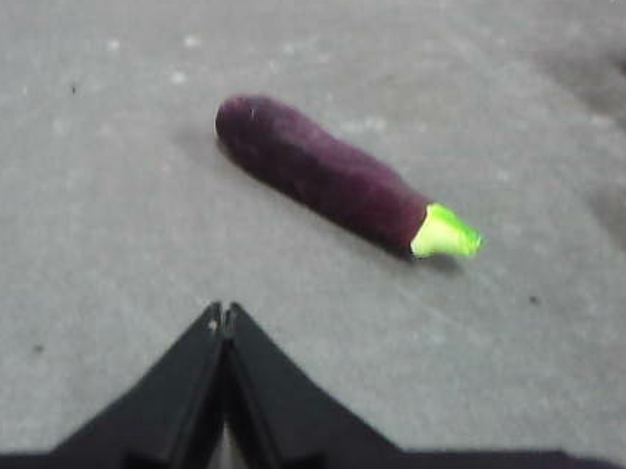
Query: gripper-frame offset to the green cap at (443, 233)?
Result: 9.8 cm right, 5.0 cm down, 15.6 cm forward
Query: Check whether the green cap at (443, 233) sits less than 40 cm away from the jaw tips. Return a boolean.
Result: true
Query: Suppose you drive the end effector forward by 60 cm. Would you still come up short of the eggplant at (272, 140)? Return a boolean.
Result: false
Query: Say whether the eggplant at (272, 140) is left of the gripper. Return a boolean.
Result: false
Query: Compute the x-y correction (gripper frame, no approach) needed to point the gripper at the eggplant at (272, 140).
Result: 2.7 cm right, 2.8 cm down
